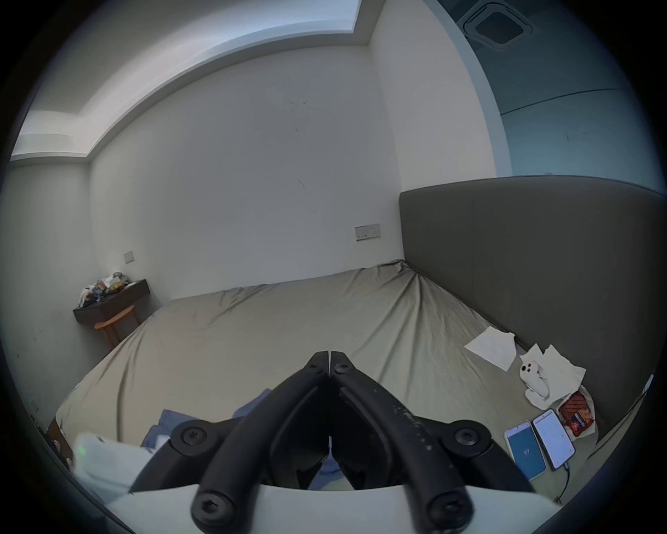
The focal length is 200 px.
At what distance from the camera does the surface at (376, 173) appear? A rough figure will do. I'd say 122 cm.
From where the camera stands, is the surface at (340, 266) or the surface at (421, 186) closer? That would be the surface at (421, 186).
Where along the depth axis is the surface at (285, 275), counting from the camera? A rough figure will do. Its depth is about 137 cm.
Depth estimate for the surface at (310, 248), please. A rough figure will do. Its depth is about 133 cm.
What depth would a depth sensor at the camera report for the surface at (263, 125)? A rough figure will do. I'd say 107 cm.
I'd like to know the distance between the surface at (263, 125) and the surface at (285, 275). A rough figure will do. They're about 108 cm apart.
